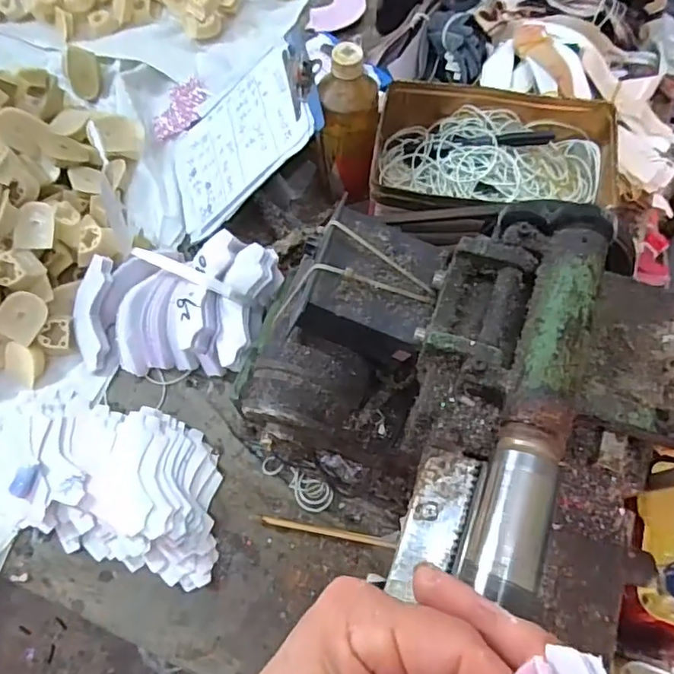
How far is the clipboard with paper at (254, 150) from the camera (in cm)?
60.9
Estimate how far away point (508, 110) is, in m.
0.519
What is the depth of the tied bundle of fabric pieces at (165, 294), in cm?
55.5
